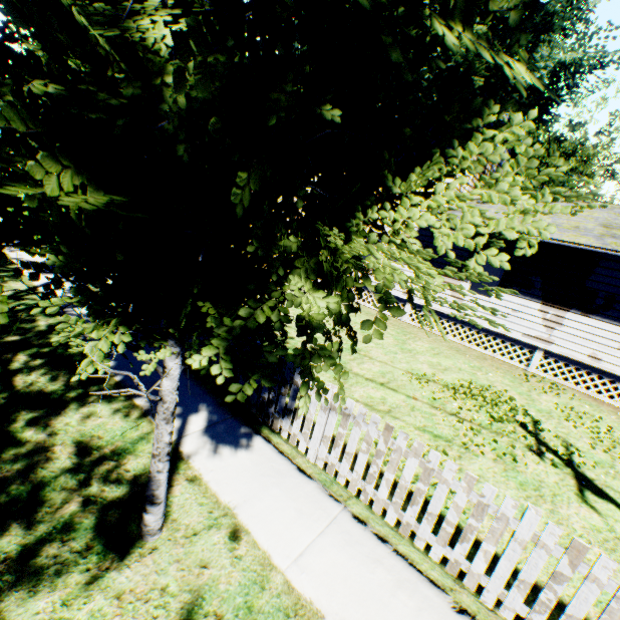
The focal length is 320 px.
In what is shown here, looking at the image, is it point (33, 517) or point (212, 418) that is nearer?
point (33, 517)

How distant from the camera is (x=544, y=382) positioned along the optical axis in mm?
10948

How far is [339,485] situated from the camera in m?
4.54

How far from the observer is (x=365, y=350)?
9.93 metres

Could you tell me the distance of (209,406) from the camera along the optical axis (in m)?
5.41

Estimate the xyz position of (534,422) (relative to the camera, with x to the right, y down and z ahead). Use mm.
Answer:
(5477, 2761, 7886)

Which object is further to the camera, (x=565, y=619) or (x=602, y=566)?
(x=565, y=619)

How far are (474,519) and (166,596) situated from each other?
308 centimetres

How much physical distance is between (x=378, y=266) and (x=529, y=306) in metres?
12.5

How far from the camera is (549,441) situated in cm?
714

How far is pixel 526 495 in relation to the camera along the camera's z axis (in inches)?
209

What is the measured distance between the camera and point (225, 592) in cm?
292

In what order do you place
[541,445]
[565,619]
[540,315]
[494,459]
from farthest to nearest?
[540,315]
[541,445]
[494,459]
[565,619]

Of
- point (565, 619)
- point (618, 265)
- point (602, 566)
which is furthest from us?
point (618, 265)

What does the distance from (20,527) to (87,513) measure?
0.53 metres

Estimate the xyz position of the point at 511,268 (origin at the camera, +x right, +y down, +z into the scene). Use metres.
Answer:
(7.32, -1.51, 11.73)

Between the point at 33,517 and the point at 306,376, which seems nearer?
the point at 306,376

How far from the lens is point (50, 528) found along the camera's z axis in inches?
121

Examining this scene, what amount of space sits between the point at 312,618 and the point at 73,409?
4.06 m

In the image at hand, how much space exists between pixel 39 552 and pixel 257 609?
202 centimetres

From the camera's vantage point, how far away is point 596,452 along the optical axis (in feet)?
23.6

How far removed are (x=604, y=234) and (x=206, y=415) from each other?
12.8 m

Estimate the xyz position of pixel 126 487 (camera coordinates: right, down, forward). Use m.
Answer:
(-2.10, 2.03, 3.67)
